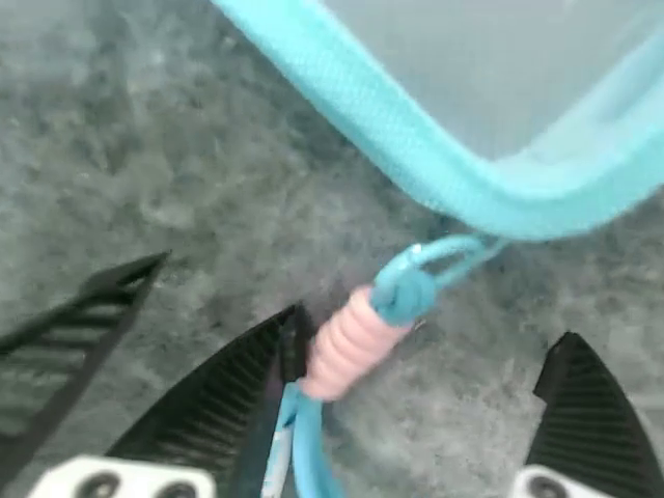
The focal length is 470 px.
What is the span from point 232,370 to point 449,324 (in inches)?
2.12

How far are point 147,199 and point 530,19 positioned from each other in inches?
3.61

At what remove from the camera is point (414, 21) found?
96 mm

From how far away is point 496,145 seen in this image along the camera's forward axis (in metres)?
0.10

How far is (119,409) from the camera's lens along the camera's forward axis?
0.13 meters

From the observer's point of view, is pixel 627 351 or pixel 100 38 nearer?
pixel 100 38

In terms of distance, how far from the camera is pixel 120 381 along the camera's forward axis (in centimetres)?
12.6

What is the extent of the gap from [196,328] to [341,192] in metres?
0.05

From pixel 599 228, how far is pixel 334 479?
97 millimetres

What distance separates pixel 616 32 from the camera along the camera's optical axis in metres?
0.10

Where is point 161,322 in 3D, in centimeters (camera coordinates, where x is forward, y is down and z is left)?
(11.9, 1.9, 4.6)

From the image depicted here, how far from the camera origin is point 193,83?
0.331 ft

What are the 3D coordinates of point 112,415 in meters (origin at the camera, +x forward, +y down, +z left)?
(0.130, 0.046, 0.063)

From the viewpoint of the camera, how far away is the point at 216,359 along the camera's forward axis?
0.10 metres

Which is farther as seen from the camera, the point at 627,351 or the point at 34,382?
the point at 627,351

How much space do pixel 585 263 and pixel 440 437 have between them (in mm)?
60

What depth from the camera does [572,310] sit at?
0.12 meters

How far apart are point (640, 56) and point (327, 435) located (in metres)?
0.12

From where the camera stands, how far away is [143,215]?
0.11 m

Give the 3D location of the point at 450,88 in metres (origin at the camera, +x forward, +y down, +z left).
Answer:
(0.100, -0.034, -0.023)

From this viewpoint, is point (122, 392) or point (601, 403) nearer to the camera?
point (601, 403)
